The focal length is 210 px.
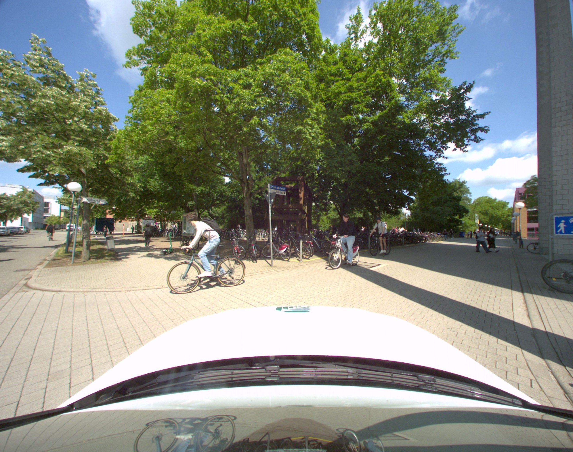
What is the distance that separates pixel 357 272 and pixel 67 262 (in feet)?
35.6

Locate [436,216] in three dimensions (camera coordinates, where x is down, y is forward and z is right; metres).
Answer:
(-1.47, 39.69, 27.07)

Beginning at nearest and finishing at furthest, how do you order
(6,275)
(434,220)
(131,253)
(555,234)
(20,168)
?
1. (555,234)
2. (6,275)
3. (131,253)
4. (20,168)
5. (434,220)

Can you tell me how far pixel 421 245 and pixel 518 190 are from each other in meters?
57.1

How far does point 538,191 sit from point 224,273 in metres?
18.4

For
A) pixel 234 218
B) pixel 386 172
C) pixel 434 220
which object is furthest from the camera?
pixel 234 218

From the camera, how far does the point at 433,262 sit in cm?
893

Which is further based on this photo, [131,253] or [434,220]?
[434,220]

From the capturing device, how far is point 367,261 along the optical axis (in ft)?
28.5

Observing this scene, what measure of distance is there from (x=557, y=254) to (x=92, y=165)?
1828cm

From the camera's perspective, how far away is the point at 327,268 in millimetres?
7202

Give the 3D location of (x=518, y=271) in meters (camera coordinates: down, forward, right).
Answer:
(1.53, 7.16, 7.64)

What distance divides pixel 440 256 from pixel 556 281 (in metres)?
5.71

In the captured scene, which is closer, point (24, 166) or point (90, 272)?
point (90, 272)

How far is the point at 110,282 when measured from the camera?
18.2 feet

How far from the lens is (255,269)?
685 centimetres

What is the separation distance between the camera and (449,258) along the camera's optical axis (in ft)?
33.6

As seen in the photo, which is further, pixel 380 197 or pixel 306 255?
pixel 380 197

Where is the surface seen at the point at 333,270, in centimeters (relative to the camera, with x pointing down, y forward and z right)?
(146, 693, 137)

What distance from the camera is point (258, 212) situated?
41.7 m

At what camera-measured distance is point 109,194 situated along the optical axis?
17714 millimetres

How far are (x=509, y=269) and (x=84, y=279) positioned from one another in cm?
1346

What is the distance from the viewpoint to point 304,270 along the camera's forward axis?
6780mm
